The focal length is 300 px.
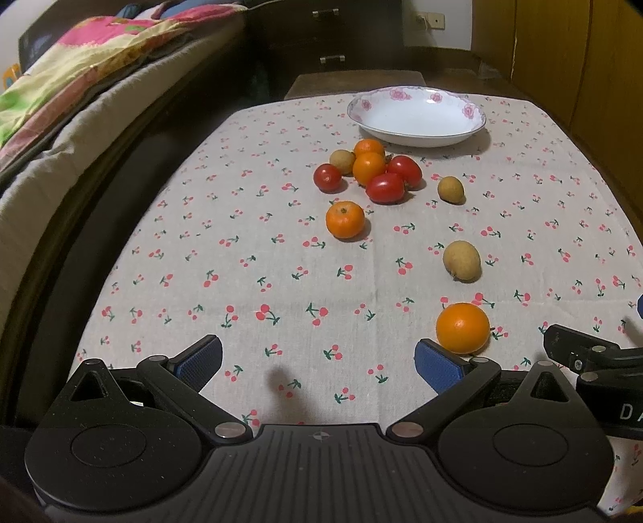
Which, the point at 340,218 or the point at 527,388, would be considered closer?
the point at 527,388

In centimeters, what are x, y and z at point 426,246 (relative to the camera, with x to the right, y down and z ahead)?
(8.9, -2.1, 24.0)

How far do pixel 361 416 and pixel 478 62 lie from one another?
1641 mm

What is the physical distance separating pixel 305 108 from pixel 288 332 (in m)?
0.410

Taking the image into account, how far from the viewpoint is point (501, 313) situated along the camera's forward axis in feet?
0.629

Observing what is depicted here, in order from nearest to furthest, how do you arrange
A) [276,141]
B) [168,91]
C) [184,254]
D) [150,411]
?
[150,411] < [184,254] < [276,141] < [168,91]

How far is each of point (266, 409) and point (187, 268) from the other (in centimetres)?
15.1

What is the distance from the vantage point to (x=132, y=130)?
0.341 m

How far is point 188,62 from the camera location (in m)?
0.459

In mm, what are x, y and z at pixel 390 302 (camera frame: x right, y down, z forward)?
(50, 22, 213)

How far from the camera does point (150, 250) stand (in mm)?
281

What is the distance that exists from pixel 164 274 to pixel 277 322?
0.128 meters

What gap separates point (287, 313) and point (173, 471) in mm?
176

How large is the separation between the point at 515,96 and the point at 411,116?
37.63 inches

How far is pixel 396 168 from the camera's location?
275 millimetres

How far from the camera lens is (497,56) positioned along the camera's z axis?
88.0cm

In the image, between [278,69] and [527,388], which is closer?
[527,388]

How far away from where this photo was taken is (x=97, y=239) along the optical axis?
0.270 meters

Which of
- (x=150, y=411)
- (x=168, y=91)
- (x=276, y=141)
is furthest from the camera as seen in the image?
(x=168, y=91)

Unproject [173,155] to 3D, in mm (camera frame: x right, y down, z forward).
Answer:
(-248, -196, 435)

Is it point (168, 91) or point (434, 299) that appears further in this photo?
point (168, 91)

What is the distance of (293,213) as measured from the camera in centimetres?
28.6

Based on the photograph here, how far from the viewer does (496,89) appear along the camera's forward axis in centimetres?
100.4
